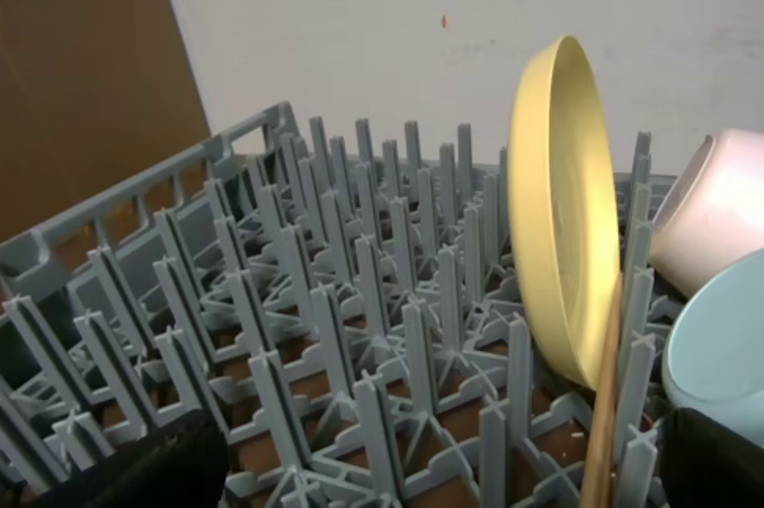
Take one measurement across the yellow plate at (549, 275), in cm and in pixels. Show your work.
Real size: about 15.7 cm
Edges: (550, 47), (576, 381)
Size in pixels = sqrt((576 - 550)^2 + (381 - 47)^2) = 335 px
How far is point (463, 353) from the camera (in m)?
0.332
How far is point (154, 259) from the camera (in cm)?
41.5
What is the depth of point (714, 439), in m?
0.079
